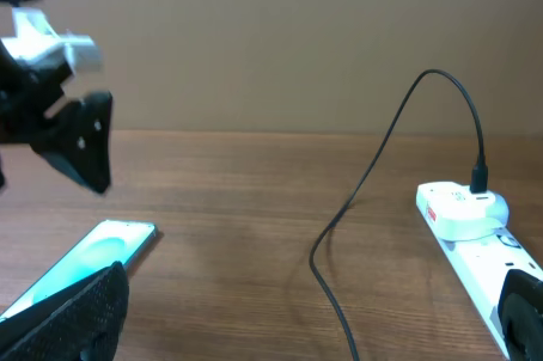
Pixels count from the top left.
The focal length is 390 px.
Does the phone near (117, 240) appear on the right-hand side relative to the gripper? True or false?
False
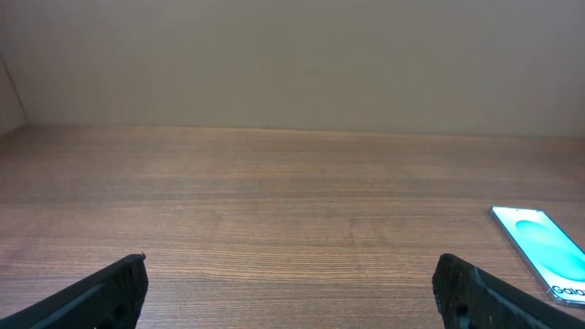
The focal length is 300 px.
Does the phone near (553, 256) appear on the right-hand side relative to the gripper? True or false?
True
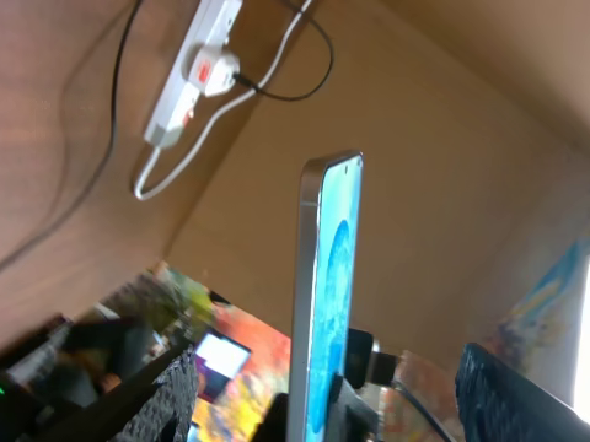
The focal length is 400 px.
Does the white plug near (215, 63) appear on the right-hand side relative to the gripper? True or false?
False
